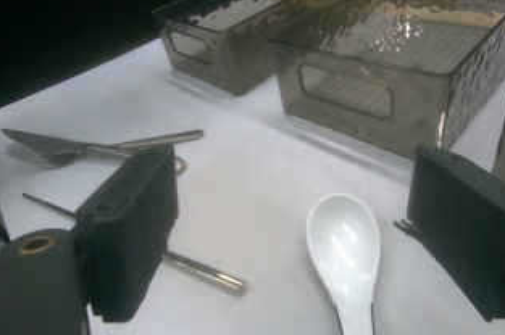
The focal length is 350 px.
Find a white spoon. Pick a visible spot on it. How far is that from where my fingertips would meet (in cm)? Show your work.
Where the fingertips would meet: pixel (288, 162), depth ≈ 11.2 cm
White spoon: pixel (342, 232), depth ≈ 21.7 cm
Forward = object depth - fingertip depth = 21.7 - 11.2 = 10.5 cm
Right of the fingertips ≈ 4.2 cm
Down from the fingertips ≈ 5.0 cm
Distance = √(forward² + right² + down²) = √(10.5² + 4.2² + 5.0²) = 12.4 cm
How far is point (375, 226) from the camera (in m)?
0.208
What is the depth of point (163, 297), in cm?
21.4
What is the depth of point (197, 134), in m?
0.340
